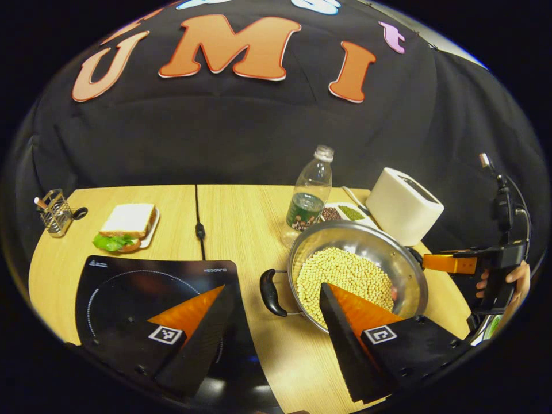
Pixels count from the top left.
Compute the norm of the vector from the pot located at 359,270 to the induction cooktop located at 134,287.
[A] 1078 mm
[B] 766 mm
[C] 386 mm
[D] 544 mm
Answer:
C
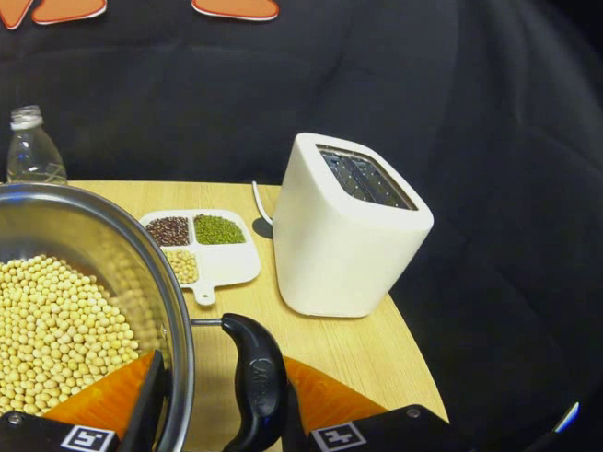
Compute the norm of the vector from the pot located at 23,213 to the point at 123,237.
[A] 182 mm
[B] 94 mm
[C] 49 mm
Answer:
B
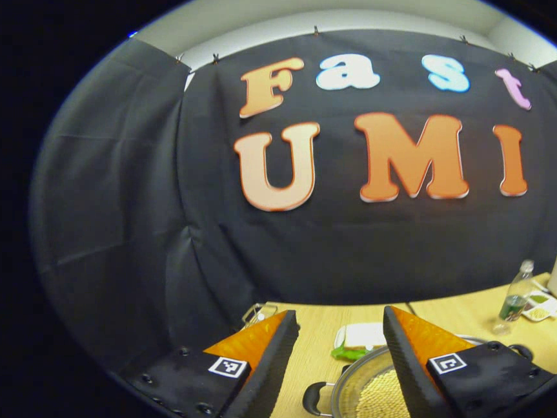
Compute the norm of the vector from the sandwich located at 362,337 to the point at 408,338.
[A] 268 mm
[B] 164 mm
[C] 438 mm
Answer:
C
